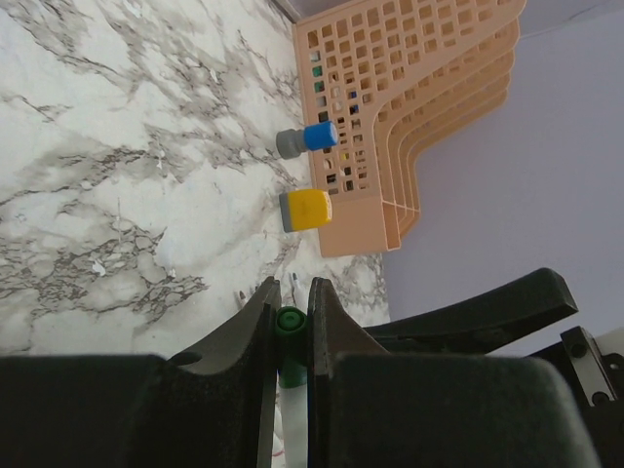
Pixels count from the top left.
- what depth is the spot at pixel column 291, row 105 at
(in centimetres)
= 47.8
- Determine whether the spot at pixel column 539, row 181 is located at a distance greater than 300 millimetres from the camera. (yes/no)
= Yes.
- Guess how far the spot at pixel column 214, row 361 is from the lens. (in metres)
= 0.071
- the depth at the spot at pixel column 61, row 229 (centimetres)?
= 19.6
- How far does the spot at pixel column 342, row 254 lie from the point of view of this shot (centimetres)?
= 49.6
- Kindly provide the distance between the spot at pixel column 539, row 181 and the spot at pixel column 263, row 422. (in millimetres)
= 760
